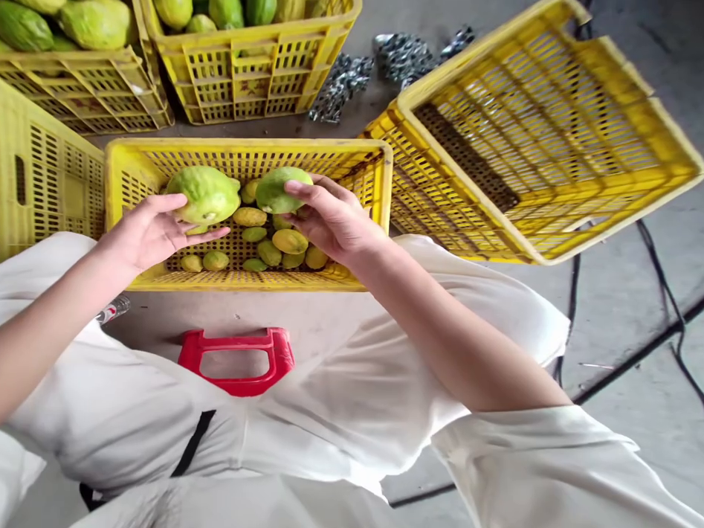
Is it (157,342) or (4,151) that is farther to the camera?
(157,342)

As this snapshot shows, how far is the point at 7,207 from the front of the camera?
0.174 m

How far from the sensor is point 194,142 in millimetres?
320

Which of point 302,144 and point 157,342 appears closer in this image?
point 302,144

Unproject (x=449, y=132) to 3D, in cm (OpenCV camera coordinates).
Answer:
(23.5, -47.1, 81.0)

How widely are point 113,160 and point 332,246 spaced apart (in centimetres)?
41.3

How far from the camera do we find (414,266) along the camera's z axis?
24.5 cm

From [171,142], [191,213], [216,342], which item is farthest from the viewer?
[216,342]

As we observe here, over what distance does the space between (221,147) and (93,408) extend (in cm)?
51.1

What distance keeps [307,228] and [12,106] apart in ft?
1.736

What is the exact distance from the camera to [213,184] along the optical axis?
0.169 m

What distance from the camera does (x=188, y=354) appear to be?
46.0cm

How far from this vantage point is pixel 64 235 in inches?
9.55

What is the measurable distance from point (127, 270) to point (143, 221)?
68 millimetres

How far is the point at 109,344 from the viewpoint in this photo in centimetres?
20.9

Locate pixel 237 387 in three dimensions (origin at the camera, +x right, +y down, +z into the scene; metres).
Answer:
(-0.209, 0.330, 0.418)

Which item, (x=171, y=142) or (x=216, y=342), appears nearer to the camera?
(x=171, y=142)

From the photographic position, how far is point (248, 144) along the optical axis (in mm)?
362

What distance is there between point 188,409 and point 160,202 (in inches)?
14.23

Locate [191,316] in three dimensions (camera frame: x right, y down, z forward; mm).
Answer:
(-438, 209, 566)

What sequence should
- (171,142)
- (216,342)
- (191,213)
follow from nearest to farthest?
(191,213), (171,142), (216,342)

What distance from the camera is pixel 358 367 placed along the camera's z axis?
12.94 inches

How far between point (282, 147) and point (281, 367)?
0.582 m
